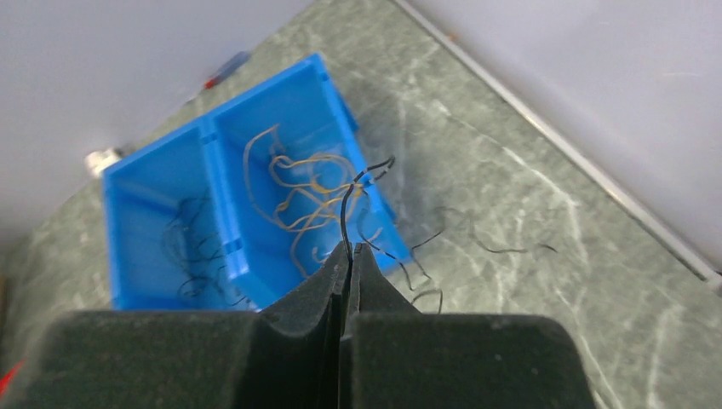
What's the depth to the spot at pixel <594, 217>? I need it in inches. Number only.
15.0

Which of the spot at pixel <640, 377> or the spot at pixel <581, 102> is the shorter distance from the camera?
spot at pixel <640, 377>

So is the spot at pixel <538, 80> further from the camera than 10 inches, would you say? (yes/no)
Yes

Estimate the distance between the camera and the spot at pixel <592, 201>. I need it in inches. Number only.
15.3

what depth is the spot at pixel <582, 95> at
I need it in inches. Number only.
14.8

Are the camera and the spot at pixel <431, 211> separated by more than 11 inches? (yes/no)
Yes

